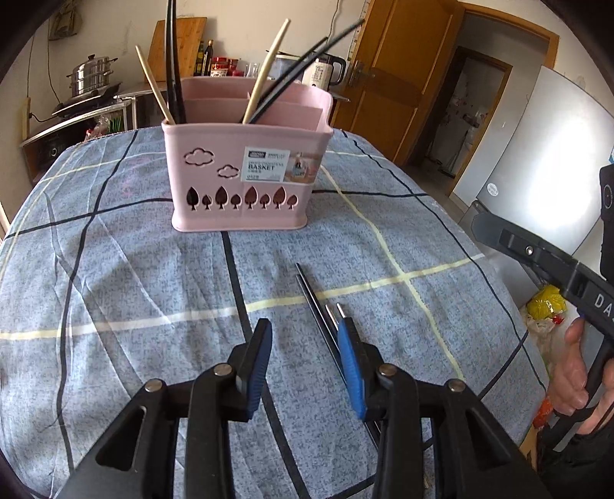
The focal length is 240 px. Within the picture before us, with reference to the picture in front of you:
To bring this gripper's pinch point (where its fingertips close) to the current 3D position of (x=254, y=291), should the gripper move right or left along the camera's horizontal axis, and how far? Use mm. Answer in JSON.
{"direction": "left", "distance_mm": 39}

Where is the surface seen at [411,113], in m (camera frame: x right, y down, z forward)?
(0.802, -1.111, 1.353)

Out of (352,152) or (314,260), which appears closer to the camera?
(314,260)

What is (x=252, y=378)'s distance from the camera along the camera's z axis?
76mm

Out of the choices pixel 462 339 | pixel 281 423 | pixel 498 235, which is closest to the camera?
pixel 498 235

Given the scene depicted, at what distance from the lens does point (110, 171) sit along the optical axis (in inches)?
9.80

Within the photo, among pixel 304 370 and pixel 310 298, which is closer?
pixel 304 370

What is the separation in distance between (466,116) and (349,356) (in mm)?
4208

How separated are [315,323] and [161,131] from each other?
1.540 feet

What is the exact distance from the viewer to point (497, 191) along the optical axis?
68.3cm

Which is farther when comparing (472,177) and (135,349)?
(472,177)

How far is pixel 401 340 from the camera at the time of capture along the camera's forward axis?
186mm

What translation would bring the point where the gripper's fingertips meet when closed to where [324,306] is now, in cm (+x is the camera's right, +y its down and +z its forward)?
(1.8, 0.1, 6.3)

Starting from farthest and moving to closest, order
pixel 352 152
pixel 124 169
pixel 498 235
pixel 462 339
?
pixel 352 152 → pixel 124 169 → pixel 462 339 → pixel 498 235

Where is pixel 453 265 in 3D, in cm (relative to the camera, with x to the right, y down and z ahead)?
(20.4, 0.2, 27.5)

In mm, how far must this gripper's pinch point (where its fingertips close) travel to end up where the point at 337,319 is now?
65

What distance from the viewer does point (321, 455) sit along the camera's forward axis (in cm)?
11.5

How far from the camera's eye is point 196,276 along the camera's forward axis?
0.594 ft

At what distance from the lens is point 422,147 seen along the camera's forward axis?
8.840 feet

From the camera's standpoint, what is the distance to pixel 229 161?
176 millimetres

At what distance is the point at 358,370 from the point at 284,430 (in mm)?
87

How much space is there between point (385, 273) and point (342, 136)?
1.397ft

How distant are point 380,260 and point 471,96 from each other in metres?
4.005

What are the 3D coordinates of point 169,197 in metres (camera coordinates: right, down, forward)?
(-0.157, -0.077, 0.236)

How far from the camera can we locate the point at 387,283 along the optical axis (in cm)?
22.6

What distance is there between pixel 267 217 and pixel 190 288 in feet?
0.349

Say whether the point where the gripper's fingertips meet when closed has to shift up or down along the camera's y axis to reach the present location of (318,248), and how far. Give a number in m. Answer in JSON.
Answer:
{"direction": "up", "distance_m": 0.051}
